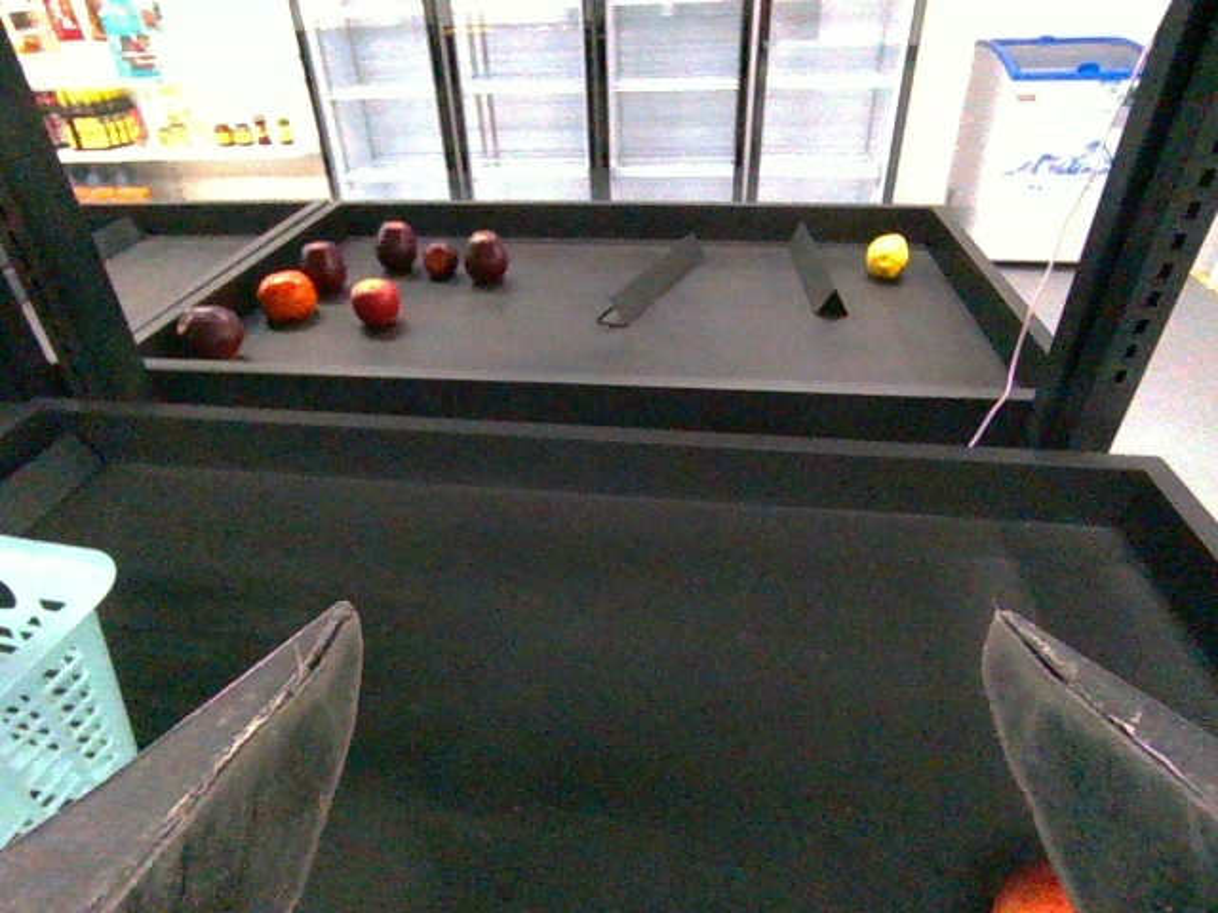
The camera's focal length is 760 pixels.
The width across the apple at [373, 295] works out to 74 mm.
